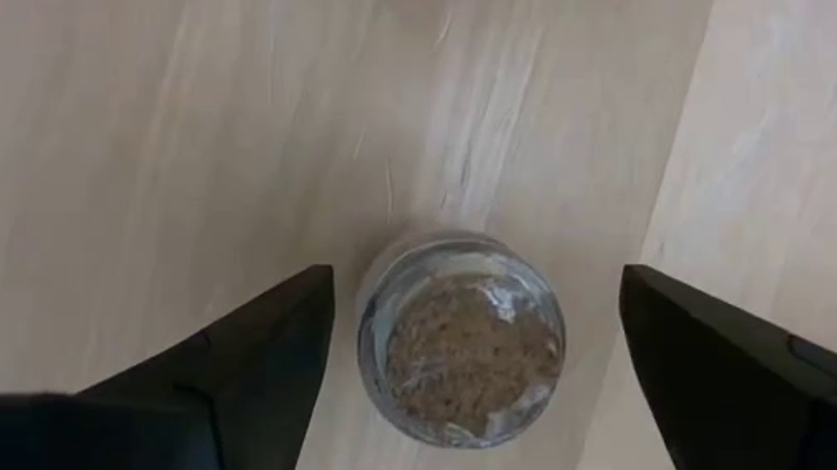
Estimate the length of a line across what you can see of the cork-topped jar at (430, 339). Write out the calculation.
Physical size ≈ 3.7 cm
Opposite edges: (359, 339), (563, 339)
Size in the image = 563 - 359 = 204 px
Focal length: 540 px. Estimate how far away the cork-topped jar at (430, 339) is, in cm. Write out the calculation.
Distance from the camera = focal length × physical size / size in the image = 540 × 3.7 / 204 = 9.8 cm
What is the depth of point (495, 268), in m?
0.10
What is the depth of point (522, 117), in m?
0.15
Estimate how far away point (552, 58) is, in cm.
15.0
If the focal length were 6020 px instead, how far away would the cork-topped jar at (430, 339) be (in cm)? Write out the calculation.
Distance from the camera = focal length × physical size / size in the image = 6020 × 3.7 / 204 = 109.2 cm
